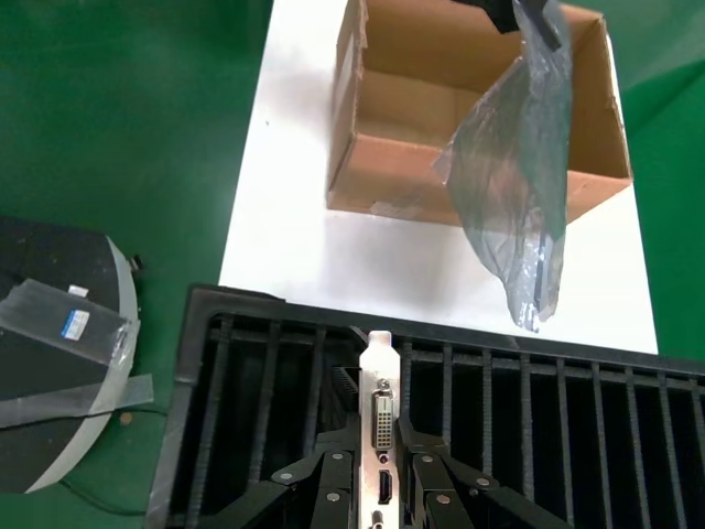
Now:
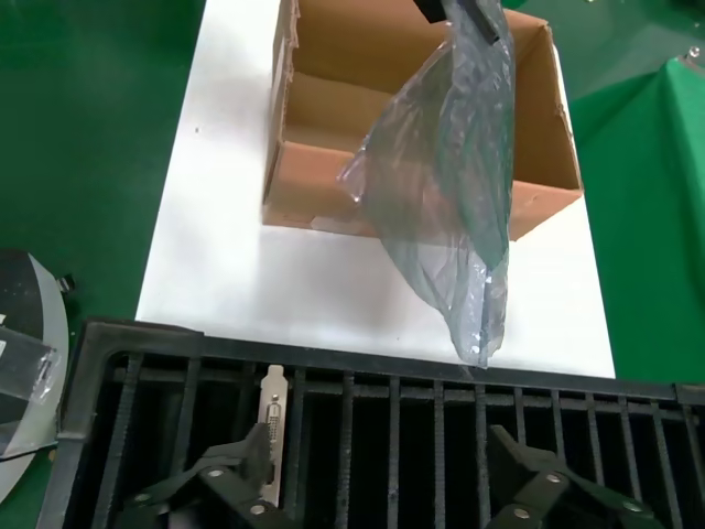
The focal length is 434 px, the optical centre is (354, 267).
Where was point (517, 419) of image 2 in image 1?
[558, 387]
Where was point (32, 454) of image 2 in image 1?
[109, 414]
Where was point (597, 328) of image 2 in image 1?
[641, 314]
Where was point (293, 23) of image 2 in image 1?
[362, 25]
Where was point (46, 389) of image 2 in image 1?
[123, 356]
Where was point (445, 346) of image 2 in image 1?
[491, 321]
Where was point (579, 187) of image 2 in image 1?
[629, 176]
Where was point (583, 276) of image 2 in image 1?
[628, 263]
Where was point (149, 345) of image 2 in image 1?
[241, 309]
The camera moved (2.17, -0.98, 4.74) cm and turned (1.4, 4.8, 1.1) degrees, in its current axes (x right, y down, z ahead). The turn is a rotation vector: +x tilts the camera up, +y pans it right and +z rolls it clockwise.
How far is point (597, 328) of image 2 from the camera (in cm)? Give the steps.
Match in image 1: (641, 314)
Lens distortion: small
With the camera's turn undone = (641, 314) rotated by (-1.4, -4.8, -1.1) degrees = (593, 317)
Parallax in y = 317 − 328 = -11 px
Pixels from centre = 317 − 267 = 50 px
Depth = (focal length × move down − pixels from centre × move ahead) ÷ parallax = (434 × (-0.98) − 50 × 4.74) ÷ (-11) = (-425.32 − 237) ÷ (-11) = -662.32 ÷ (-11) = 60.2 cm
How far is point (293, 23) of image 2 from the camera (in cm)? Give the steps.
Match in image 1: (362, 25)
Lens distortion: small
With the camera's turn undone = (362, 25) rotated by (-1.4, -4.8, -1.1) degrees = (321, 38)
Parallax in x = 321 − 293 = 28 px
Pixels from centre = 321 − 354 = -33 px
Depth = (focal length × move right − pixels from centre × move ahead) ÷ parallax = (434 × 2.17 − (-33) × 4.74) ÷ 28 = (941.78 − (-156.42)) ÷ 28 = 1098.2 ÷ 28 = 39.2 cm
